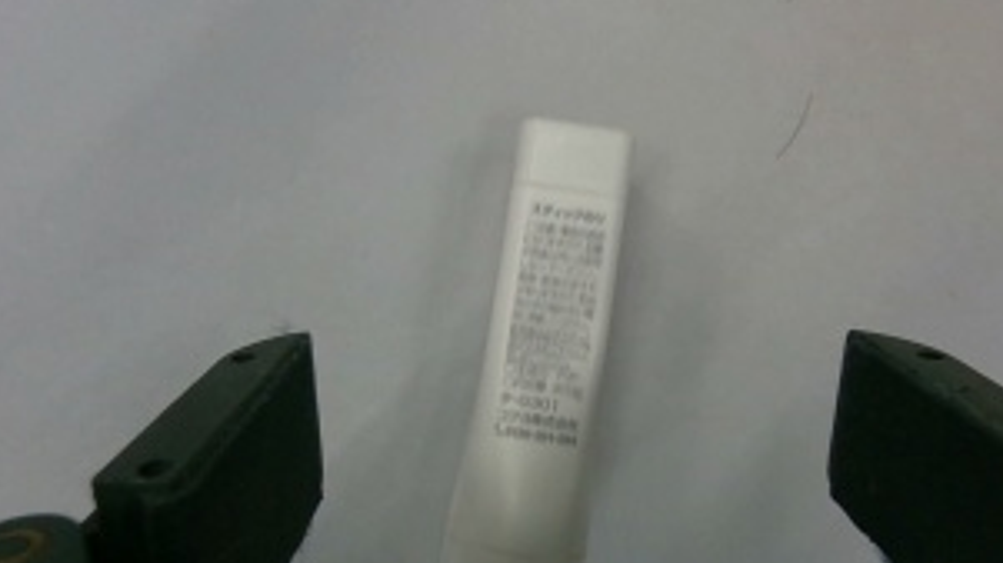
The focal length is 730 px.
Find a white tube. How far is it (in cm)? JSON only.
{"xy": [531, 408], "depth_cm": 11.5}
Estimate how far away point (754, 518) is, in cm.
13.6
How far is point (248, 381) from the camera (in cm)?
8.2
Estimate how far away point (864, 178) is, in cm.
14.2
